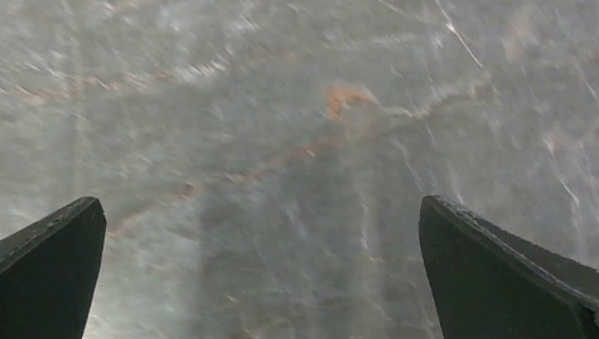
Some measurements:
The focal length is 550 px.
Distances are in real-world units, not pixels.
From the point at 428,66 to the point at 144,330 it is 148 mm.
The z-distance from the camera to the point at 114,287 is 199 mm.
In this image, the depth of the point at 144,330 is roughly 196 mm.
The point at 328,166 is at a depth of 210 mm.
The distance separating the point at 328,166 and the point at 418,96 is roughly 46 mm.
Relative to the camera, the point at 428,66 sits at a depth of 219 mm.
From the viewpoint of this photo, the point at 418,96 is 217 mm away.
